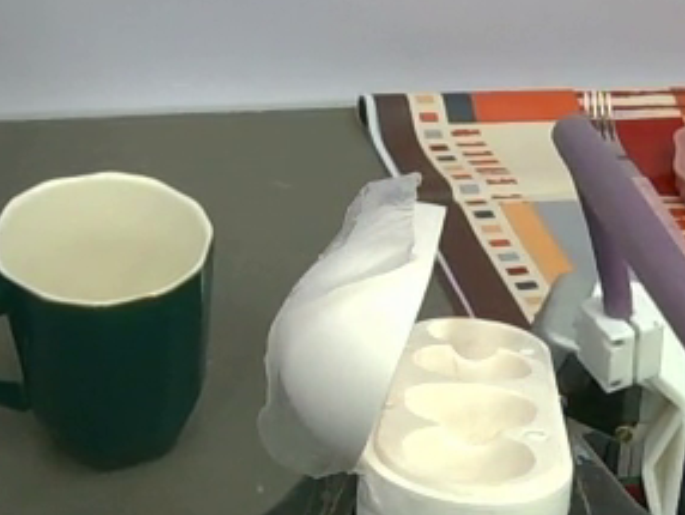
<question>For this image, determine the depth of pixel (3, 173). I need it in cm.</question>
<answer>60 centimeters, roughly.</answer>
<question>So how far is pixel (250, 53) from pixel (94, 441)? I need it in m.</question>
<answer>About 0.37 meters, straight-line.</answer>
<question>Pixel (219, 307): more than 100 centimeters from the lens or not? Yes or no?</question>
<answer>no</answer>
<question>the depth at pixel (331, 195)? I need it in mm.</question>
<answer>Roughly 620 millimeters from the viewpoint.</answer>
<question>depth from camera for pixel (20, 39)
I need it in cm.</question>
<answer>65 centimeters from the camera.</answer>
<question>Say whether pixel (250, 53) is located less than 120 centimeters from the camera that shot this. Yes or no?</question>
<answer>yes</answer>
